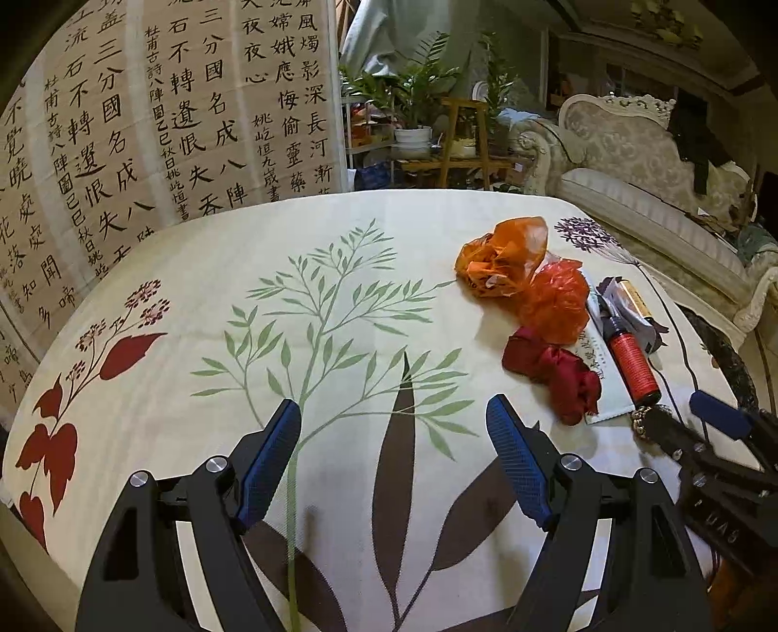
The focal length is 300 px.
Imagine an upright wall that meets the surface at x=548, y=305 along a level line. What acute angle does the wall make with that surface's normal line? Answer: Approx. 70 degrees
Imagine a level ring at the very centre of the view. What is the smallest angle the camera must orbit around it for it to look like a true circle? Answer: Approx. 48 degrees
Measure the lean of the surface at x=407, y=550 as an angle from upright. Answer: Approx. 90 degrees
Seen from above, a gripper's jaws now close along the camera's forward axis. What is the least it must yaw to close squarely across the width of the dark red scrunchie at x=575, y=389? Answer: Approx. 64 degrees
